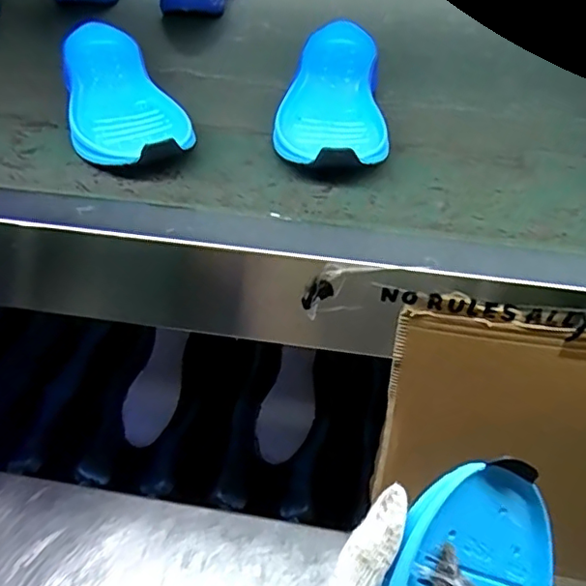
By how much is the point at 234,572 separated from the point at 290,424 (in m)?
0.219

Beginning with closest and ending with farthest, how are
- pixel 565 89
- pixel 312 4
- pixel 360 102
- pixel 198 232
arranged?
1. pixel 198 232
2. pixel 360 102
3. pixel 565 89
4. pixel 312 4

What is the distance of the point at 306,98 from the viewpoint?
0.528 metres

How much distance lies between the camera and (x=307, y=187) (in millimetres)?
457

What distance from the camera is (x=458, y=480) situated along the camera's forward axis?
0.292 metres

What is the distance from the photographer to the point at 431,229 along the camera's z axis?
1.362ft

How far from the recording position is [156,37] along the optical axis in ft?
2.450

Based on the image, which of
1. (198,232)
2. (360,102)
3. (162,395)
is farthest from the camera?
(162,395)

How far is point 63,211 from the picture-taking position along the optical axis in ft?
1.383

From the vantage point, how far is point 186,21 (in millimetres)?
755

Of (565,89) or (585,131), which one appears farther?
(565,89)

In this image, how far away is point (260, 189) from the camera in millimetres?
453

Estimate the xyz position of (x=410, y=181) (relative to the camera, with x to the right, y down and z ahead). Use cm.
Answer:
(9.5, -9.0, 46.1)

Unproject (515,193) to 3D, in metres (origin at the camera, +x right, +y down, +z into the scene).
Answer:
(0.177, -0.079, 0.453)

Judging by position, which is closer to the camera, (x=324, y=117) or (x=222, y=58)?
(x=324, y=117)

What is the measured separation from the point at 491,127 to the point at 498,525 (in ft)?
1.207

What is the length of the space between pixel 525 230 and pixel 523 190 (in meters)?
0.054

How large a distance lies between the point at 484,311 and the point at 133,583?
1.651 ft

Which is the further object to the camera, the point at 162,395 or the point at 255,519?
the point at 162,395

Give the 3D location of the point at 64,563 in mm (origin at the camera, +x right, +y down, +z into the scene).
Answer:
(-262, 309, 653)

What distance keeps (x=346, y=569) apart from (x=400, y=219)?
0.244m

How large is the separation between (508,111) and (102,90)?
1.271ft

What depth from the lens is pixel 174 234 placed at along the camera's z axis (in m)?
0.403
